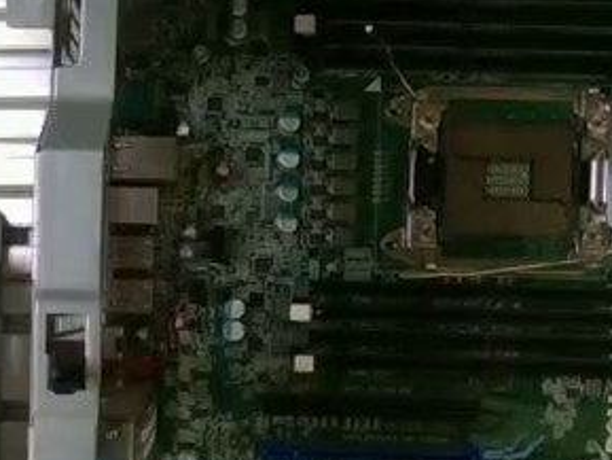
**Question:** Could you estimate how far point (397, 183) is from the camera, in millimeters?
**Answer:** approx. 368 millimeters

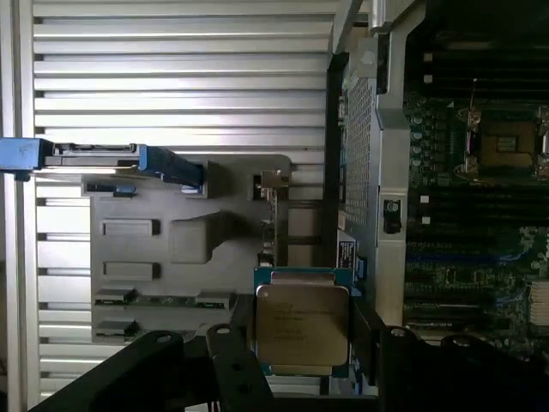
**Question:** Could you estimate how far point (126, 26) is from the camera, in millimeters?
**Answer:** approx. 363 millimeters

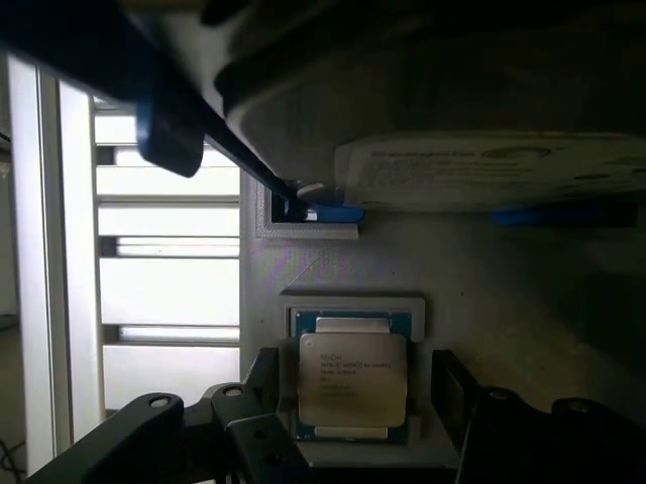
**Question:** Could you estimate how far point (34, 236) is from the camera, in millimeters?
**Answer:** approx. 173 millimeters

